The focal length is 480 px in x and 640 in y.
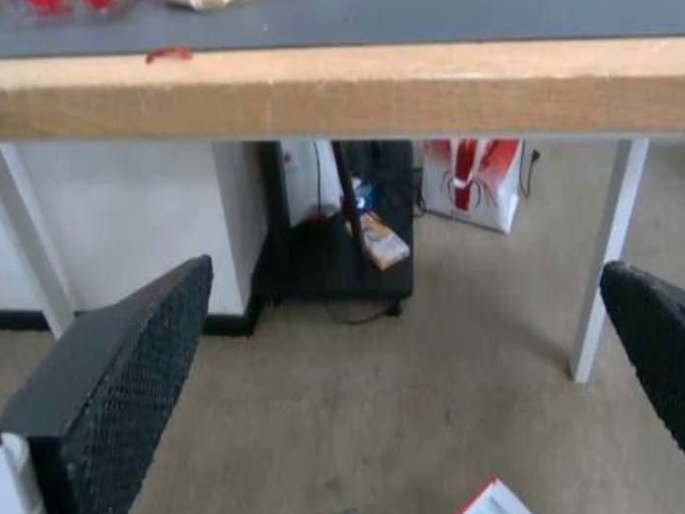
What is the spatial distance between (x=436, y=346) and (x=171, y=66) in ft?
3.116

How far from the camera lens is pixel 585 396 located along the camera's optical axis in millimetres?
982

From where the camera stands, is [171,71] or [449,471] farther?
[449,471]

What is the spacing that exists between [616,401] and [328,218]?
30.89 inches

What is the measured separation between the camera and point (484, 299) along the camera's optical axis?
1.211m

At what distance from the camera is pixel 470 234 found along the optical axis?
1.403 metres

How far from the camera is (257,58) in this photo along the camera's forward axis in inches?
9.66

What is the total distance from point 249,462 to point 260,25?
31.14 inches

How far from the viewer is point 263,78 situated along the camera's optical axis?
22.2cm

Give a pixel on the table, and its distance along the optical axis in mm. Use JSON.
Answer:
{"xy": [382, 97], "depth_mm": 212}

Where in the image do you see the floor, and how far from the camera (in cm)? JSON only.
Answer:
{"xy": [441, 405], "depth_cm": 100.2}

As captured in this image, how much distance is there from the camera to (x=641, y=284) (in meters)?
0.100

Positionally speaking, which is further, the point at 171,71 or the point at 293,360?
the point at 293,360

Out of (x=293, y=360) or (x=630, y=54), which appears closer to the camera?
(x=630, y=54)

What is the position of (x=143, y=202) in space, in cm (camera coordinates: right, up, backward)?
(-43.0, 8.8, -104.8)

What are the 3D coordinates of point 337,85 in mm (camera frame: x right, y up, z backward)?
(-2, 58, -215)

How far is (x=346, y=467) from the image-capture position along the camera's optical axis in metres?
0.922

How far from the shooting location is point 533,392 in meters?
1.001

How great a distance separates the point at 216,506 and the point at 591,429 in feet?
2.414
